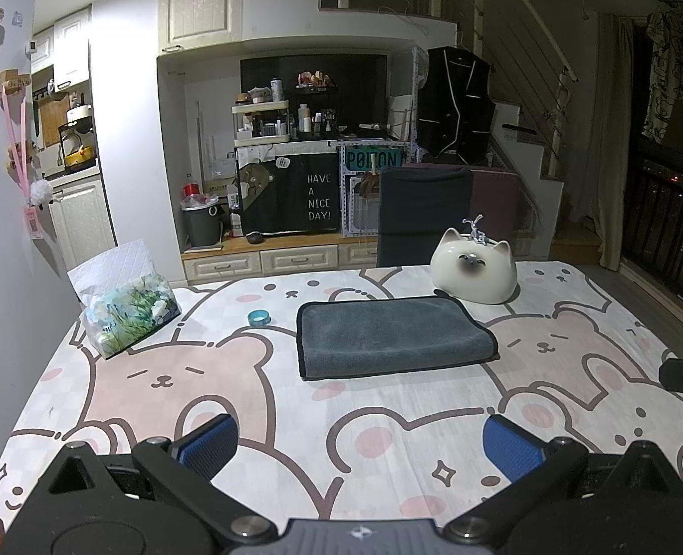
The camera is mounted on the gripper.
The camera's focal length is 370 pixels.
Looking at the surface at (x=363, y=472) and the surface at (x=162, y=145), the one further back is the surface at (x=162, y=145).
Going straight from the surface at (x=423, y=198) to the surface at (x=363, y=472) covers 119 cm.
Behind the surface at (x=423, y=198), at a greater camera distance, sits the surface at (x=117, y=194), by 58 cm.
The surface at (x=504, y=143) appears at a camera distance of 216 cm.
Taking depth into account, the surface at (x=162, y=145) and the surface at (x=331, y=93) are 104 cm apart.
The segment joining the surface at (x=504, y=143) and the surface at (x=124, y=104) has a length of 234 cm.
